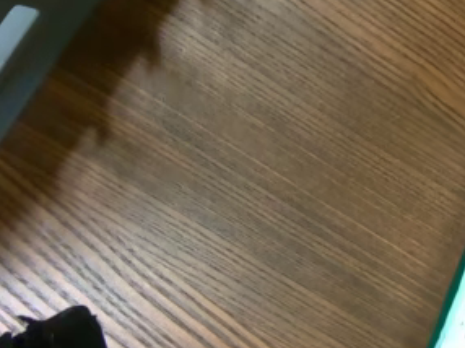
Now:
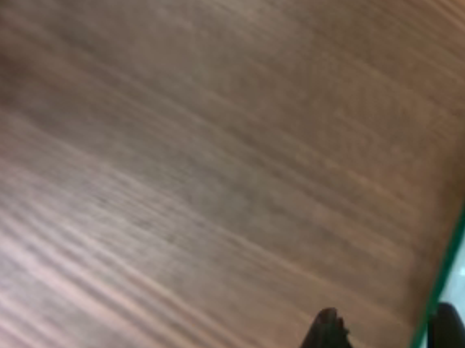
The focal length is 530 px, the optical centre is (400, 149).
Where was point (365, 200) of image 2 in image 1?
[384, 256]
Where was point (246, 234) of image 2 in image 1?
[294, 279]
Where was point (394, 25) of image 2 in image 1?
[410, 127]
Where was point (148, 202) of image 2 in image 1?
[223, 252]
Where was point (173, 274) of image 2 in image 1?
[238, 307]
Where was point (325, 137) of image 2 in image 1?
[357, 207]
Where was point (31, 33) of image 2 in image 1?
[149, 127]
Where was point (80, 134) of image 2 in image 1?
[177, 200]
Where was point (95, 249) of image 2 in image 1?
[180, 287]
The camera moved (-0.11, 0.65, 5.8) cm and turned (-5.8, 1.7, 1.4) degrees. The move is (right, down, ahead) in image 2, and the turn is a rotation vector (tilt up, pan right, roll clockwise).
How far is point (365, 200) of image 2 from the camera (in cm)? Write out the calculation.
Match in image 1: (384, 256)
Lens distortion: small
With the camera's turn undone = (384, 256) rotated by (5.8, -1.7, -1.4) degrees = (371, 202)
Parallax in x = 371 - 365 = 6 px, too small to triangulate
Estimated depth ≈ 16.9 cm
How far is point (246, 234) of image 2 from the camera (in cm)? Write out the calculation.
Match in image 1: (294, 279)
Lens distortion: small
With the camera's turn undone = (294, 279) rotated by (5.8, -1.7, -1.4) degrees = (282, 227)
Parallax in x = 282 - 246 = 36 px
Pixels from centre = 282 - 400 = -118 px
Depth = (focal length · move right - pixels from centre · move ahead) / parallax = (530 · (-0.11) - (-118) · 5.8) / 36 = (-58.3 - (-684.4)) / 36 = 626.1 / 36 = 17.4 cm
